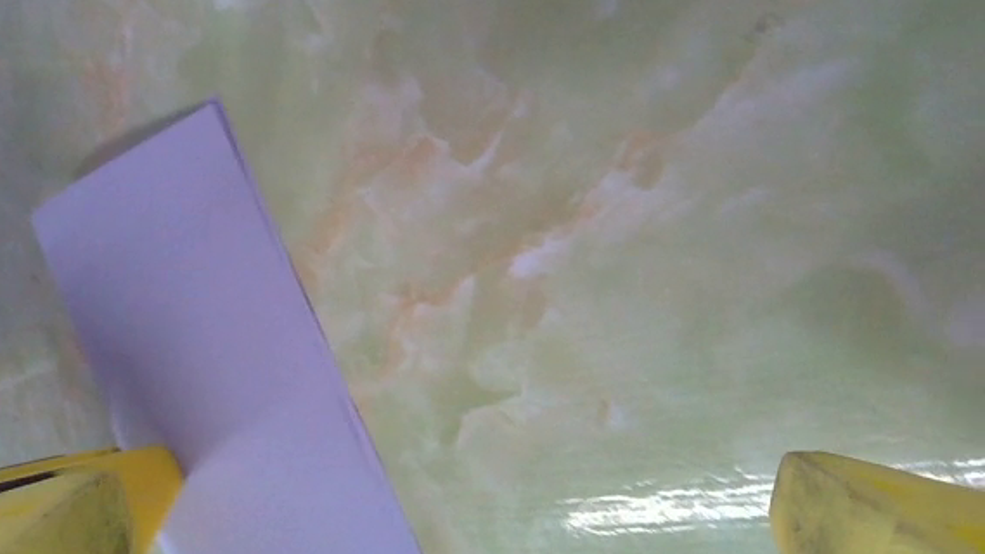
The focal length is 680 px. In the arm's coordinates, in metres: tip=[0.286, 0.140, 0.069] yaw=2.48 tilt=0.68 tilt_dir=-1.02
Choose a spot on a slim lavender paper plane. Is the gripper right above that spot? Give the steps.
Slim lavender paper plane: at (289, 544)
Spot straight below the gripper: (614, 357)
Error right in the picture ≈ -0.096 m
Error up in the picture ≈ -0.080 m
Picture right, in the arm's axes = (cos(yaw), sin(yaw)) = (cos(2.48), sin(2.48)) = (-0.789, 0.614)
Picture up, in the arm's axes = (-sin(yaw), cos(yaw)) = (-0.614, -0.789)
Move = error right × picture right + error up × picture up = -0.096 × (-0.789, 0.614) + (-0.080) × (-0.614, -0.789) = (0.125, 0.004) m
New position = tip + move = (0.286, 0.140) + (0.125, 0.004) = (0.411, 0.144) m
Distance to move = √(0.125² + 0.004²) = 0.125 m
Lined up (within 0.02 m)? 0.125 ≥ 0.02, so no
